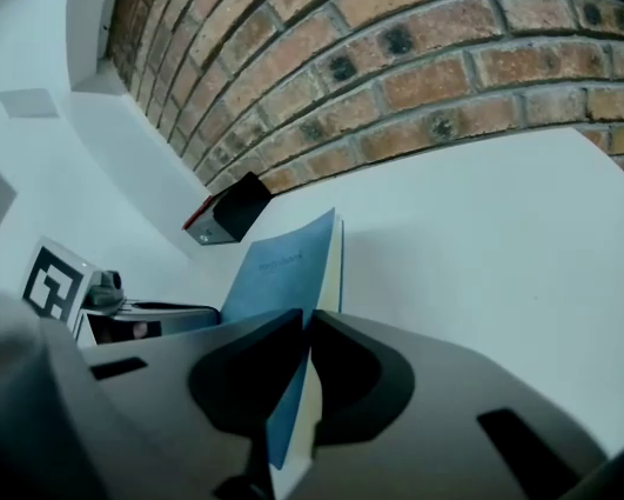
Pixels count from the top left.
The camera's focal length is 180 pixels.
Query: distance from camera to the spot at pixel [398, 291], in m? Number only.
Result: 0.123
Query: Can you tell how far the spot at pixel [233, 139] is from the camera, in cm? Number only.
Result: 30.4
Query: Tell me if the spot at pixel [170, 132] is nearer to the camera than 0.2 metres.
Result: No
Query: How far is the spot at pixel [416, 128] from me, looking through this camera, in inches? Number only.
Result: 7.2
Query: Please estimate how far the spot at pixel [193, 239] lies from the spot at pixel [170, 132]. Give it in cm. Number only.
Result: 31.6
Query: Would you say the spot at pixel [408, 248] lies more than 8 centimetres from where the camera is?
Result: Yes
